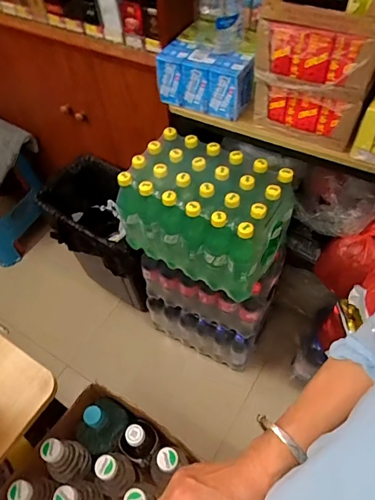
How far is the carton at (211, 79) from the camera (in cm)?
85.7
